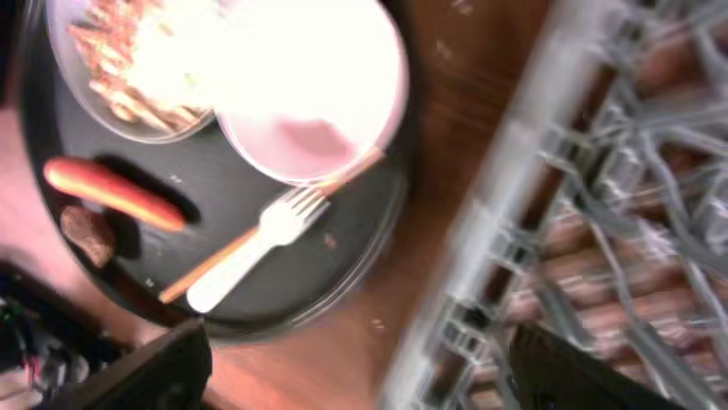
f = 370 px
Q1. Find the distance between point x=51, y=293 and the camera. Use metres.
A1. Roughly 0.391 metres.

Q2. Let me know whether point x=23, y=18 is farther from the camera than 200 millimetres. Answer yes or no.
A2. yes

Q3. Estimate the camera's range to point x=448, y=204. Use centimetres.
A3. The depth is 24.9 centimetres.

